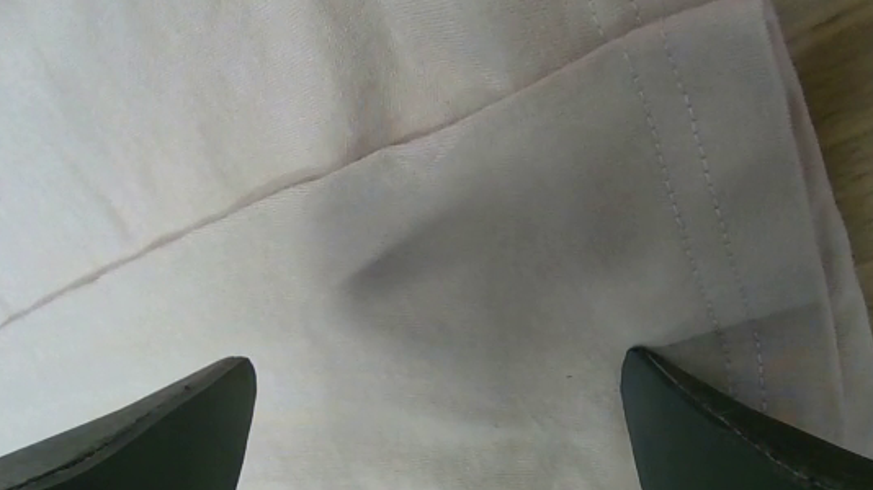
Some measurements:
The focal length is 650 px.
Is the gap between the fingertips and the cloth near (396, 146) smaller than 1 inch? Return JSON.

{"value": false}

